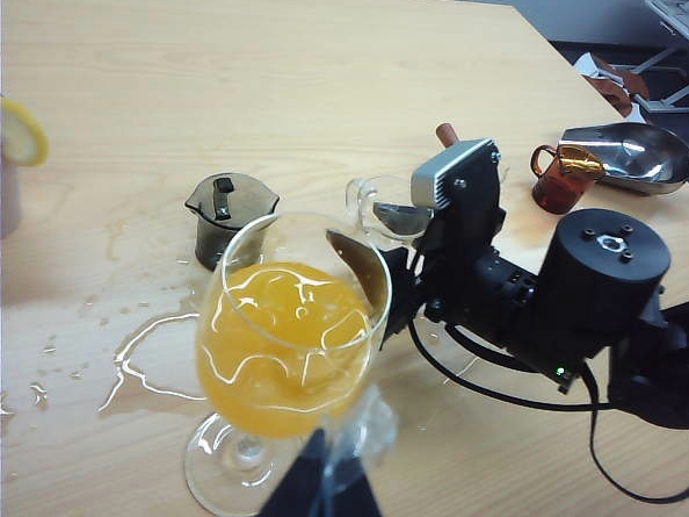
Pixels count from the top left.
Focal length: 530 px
Could you work out how far sideways the hand needs to shift to line up with the wet spill at <145, 354>? Roughly is fine. 15 cm to the left.
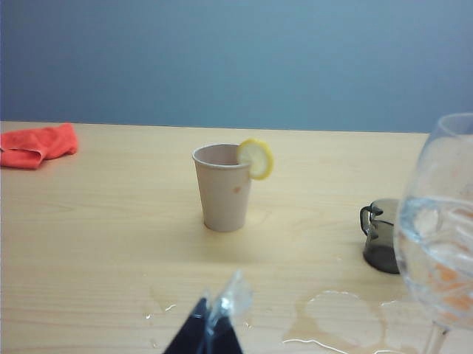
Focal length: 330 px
Could you work out how far sideways the hand needs to shift to line up with the lemon slice at <256, 158>? Roughly is fine. 2 cm to the right.
